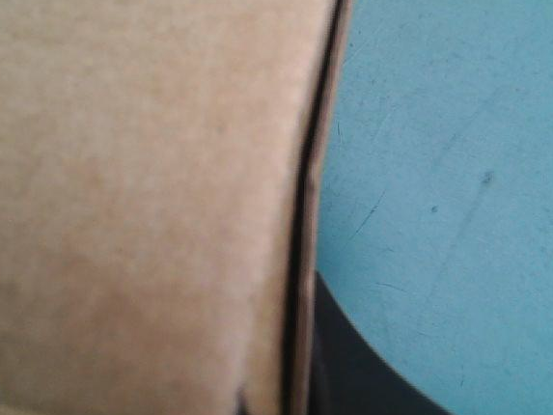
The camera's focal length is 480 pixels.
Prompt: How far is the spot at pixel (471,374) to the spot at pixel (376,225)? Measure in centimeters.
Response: It's about 10.4 cm.

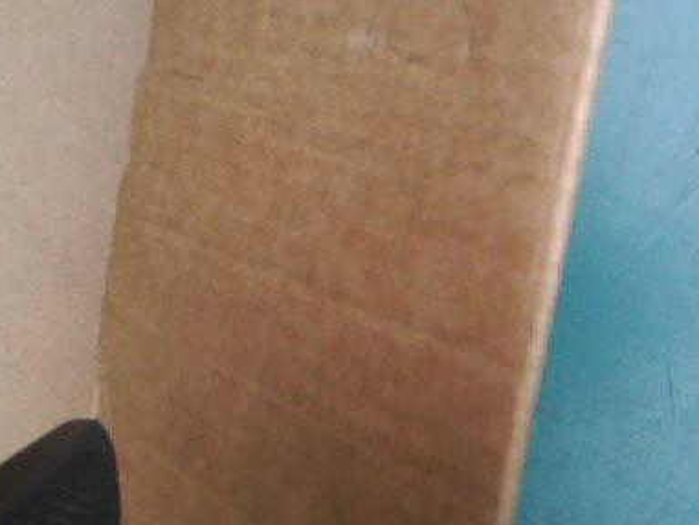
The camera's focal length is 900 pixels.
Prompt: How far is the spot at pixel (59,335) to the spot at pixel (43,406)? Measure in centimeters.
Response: It's about 1.9 cm.

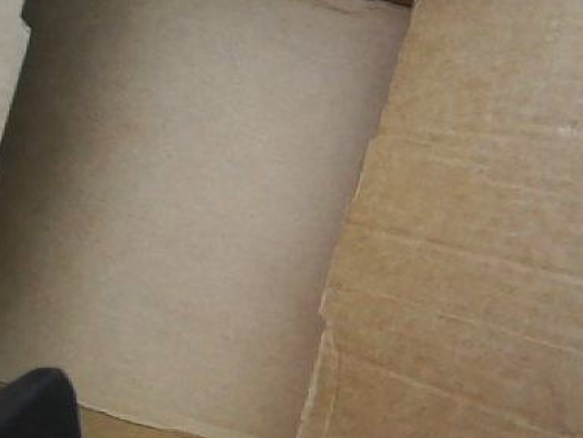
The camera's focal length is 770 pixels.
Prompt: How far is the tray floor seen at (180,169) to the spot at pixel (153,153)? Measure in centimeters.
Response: It's about 1.2 cm.

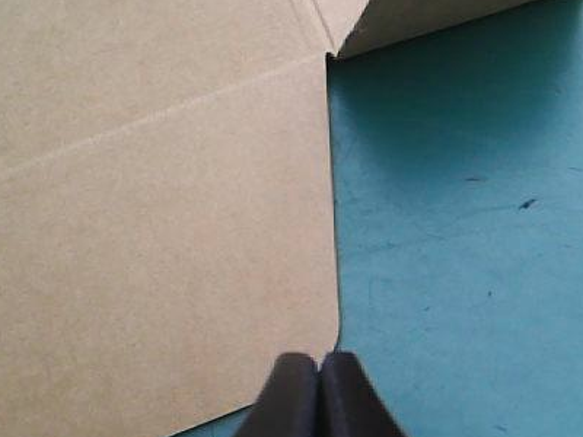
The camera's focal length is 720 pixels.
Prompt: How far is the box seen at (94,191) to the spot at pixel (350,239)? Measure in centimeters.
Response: It's about 8.4 cm.

